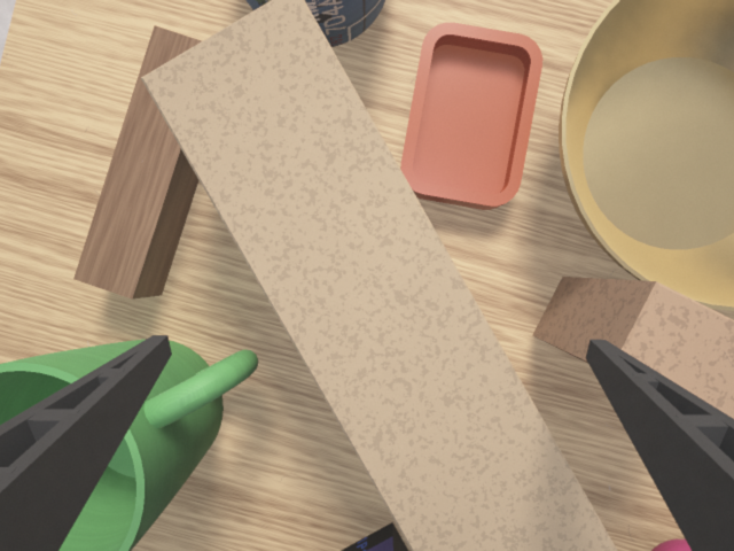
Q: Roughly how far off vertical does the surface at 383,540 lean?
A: 0 degrees
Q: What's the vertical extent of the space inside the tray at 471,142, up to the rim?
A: 0.9 cm
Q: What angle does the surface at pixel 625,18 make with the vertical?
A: 29 degrees
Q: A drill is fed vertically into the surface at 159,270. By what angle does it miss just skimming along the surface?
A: 0 degrees
